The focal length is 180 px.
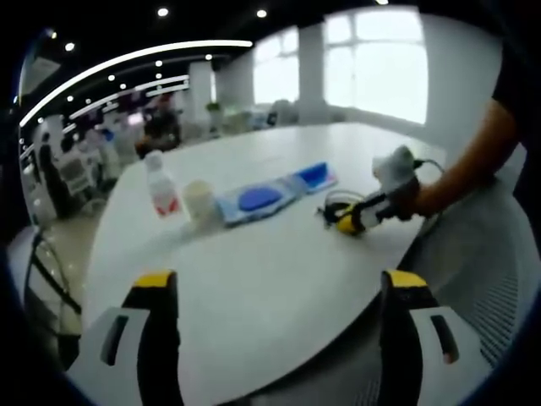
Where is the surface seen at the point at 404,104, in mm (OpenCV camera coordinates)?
(1677, -1228, 1680)

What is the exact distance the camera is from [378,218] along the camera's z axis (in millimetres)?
271

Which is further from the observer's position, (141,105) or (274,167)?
(141,105)

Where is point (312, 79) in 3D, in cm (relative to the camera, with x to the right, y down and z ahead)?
(63.6, -212.7, 267.2)

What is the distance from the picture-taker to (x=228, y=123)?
3.071 metres

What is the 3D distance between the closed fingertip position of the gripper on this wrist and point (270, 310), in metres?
0.132

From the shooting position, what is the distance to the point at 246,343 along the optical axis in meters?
0.166

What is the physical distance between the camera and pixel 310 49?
237.1cm

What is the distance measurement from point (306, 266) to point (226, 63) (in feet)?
22.049

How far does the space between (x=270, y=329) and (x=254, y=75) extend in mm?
5188

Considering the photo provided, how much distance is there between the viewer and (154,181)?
0.866 feet

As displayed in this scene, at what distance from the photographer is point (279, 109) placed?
8.096 ft

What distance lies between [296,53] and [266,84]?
3.967 ft

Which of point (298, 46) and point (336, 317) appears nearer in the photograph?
point (336, 317)

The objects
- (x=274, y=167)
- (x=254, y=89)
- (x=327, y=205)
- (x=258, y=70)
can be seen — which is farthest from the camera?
(x=254, y=89)

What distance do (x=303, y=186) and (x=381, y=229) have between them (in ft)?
0.752

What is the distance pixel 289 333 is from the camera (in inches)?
7.04

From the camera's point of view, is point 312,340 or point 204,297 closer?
point 312,340

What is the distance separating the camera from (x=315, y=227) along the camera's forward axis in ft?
1.176

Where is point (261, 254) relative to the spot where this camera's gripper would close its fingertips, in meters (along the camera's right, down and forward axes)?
(-0.024, 0.047, 0.178)

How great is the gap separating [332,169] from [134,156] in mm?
2442

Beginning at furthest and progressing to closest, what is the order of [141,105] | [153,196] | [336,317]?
1. [141,105]
2. [153,196]
3. [336,317]

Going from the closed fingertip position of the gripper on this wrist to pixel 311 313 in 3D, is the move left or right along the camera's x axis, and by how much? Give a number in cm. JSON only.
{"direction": "right", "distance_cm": 4.9}

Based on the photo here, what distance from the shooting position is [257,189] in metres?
0.471

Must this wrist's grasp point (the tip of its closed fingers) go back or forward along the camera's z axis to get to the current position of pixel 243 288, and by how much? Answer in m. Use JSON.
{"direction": "forward", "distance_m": 0.117}

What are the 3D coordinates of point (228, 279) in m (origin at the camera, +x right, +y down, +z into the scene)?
(-0.075, 0.127, 0.254)

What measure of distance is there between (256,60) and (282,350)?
17.152 feet
